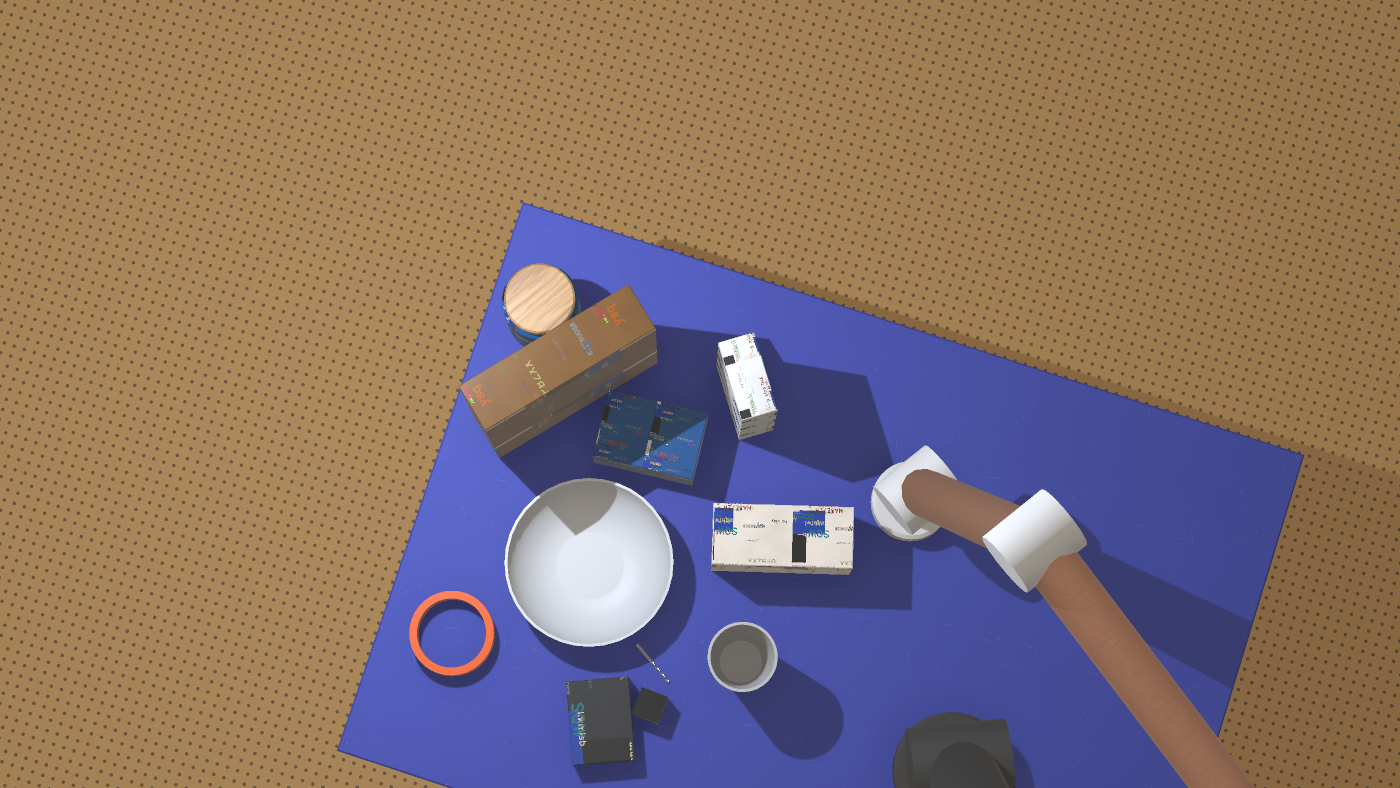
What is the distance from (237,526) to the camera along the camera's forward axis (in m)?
4.252

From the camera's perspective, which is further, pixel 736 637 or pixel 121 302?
pixel 121 302

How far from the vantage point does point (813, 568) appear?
356.5 cm

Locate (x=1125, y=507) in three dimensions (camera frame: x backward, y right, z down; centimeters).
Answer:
(-365.1, 47.3, 12.6)

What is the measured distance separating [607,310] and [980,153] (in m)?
1.046

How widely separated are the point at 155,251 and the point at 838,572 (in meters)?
1.169

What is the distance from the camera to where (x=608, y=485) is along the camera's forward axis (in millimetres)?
3606

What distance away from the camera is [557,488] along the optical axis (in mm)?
3602

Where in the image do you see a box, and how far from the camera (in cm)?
(650,437), 359.0 cm

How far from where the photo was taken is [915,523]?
3.487 metres

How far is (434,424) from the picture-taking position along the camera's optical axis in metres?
4.271

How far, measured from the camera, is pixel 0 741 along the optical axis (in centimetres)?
421.5

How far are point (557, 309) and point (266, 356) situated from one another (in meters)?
0.843

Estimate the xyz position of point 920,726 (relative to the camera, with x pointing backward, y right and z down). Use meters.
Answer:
(-3.584, 0.241, 0.363)

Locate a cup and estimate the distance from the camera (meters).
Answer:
(742, 656), 3.624 meters

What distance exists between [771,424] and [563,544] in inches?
10.56

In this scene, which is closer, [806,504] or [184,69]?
[806,504]

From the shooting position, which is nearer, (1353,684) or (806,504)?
(806,504)

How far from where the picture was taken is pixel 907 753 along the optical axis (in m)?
3.499
